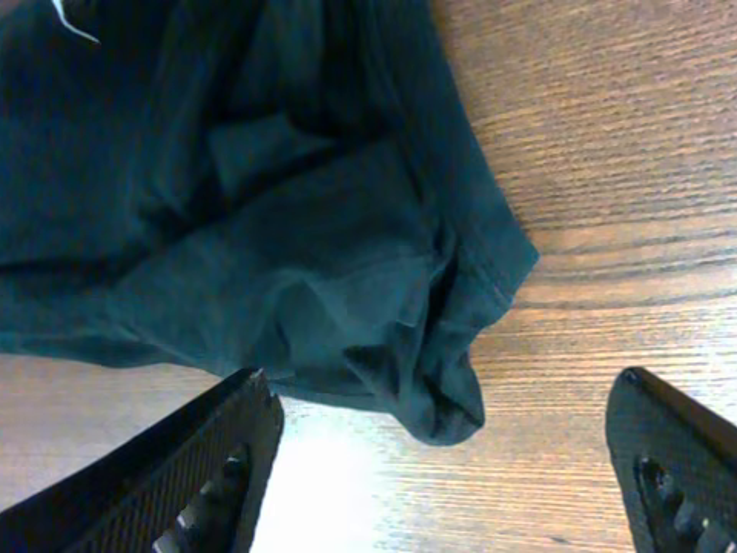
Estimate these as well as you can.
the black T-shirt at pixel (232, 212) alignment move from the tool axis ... left: 9 centimetres / up: 1 centimetre
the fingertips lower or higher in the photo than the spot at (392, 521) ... higher
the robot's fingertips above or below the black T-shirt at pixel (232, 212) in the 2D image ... below
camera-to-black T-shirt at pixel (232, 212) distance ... 20 centimetres
